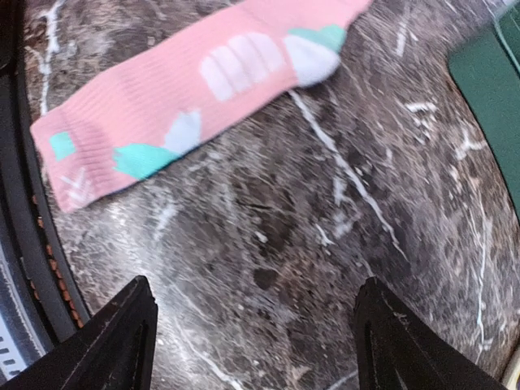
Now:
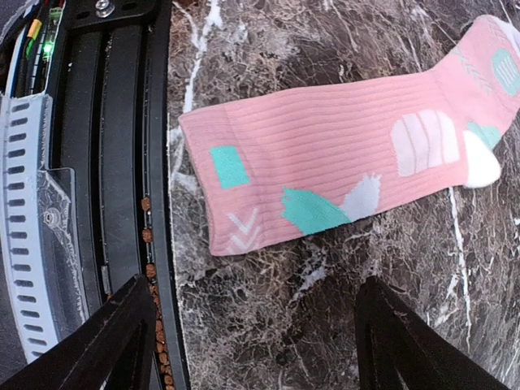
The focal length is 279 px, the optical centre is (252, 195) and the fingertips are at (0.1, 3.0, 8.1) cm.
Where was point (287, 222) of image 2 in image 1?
[121, 173]
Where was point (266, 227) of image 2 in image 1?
[98, 180]
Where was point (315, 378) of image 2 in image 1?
[212, 316]
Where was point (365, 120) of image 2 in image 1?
[171, 70]
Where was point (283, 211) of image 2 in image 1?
[116, 165]
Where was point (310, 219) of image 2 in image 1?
[139, 165]
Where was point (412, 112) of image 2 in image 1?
[219, 45]
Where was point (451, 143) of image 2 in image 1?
[273, 54]
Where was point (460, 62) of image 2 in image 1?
out of view
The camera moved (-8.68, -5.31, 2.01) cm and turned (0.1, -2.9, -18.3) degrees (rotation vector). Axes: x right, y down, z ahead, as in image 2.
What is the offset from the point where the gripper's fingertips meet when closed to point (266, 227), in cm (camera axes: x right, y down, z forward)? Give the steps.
Match in image 1: (98, 180)
Lens distortion: too large to triangulate
Depth by eye: about 13.9 cm
Right of the camera = (x - centre x) * depth / focal length = (266 - 252) * 13.9 / 279 = 0.7 cm
Down from the camera = (y - centre y) * depth / focal length = (227 - 195) * 13.9 / 279 = 1.6 cm
From the fingertips = (right, down, depth) - fingertips = (0.7, 1.6, 13.9) - (0.1, 3.0, 8.1) = (0.6, -1.4, 5.8) cm
Is that point where the fingertips would close? no
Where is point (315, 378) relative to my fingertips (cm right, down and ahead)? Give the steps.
Match in image 1: (212, 316)
Lens distortion: too large to triangulate
Depth by eye: about 16.0 cm
Right of the camera: about 4.4 cm
Down from the camera: about 12.5 cm
From the fingertips = (right, down, depth) - fingertips = (4.4, 12.5, 16.0) - (0.1, 3.0, 8.1) = (4.3, 9.5, 7.9) cm
Is that point where the fingertips would close? no
